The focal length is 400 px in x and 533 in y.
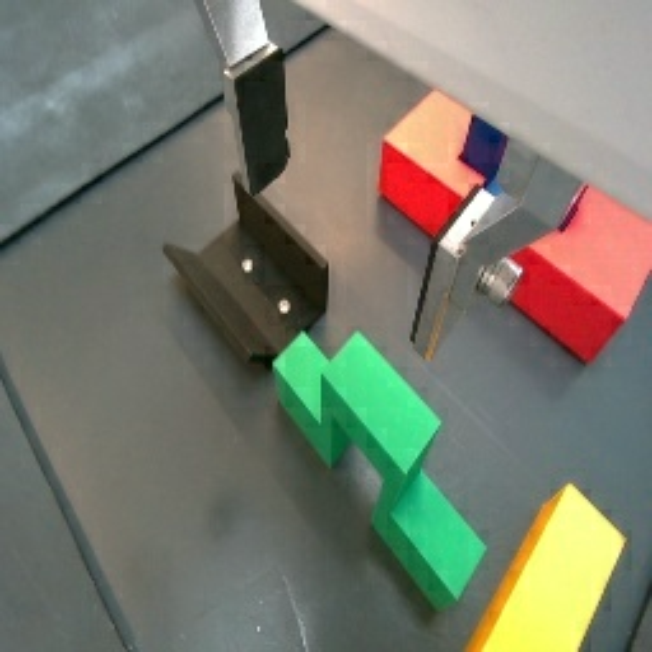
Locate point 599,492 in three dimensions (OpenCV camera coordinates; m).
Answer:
(0.208, 0.093, 0.291)

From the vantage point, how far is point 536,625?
0.735ft

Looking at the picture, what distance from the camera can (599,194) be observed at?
0.347 meters

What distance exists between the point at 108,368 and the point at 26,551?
11.8 centimetres

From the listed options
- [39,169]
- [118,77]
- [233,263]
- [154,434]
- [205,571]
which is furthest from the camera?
[118,77]

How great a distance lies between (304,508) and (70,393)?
209 mm

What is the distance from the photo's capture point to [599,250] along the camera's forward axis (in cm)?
31.9

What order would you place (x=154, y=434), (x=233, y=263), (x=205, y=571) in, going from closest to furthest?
(x=205, y=571)
(x=154, y=434)
(x=233, y=263)

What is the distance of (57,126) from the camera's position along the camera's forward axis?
1.360ft

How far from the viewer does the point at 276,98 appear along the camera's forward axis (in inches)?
6.19

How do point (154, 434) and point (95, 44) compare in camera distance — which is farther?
point (95, 44)

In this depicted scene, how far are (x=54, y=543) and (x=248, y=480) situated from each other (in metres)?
0.130

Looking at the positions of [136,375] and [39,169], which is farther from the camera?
[39,169]

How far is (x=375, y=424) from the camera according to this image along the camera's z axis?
20.9cm

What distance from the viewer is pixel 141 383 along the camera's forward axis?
0.332 m

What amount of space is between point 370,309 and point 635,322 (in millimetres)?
239

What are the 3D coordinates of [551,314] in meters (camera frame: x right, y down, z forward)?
(0.198, -0.007, 0.336)

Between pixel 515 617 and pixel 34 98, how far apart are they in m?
0.533

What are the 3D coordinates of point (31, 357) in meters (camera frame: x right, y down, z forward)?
(-0.250, 0.021, 0.343)

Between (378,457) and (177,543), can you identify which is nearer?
(378,457)

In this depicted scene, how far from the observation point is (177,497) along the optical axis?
0.291 m

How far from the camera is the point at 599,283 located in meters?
0.305

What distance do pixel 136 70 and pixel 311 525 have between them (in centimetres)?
42.0
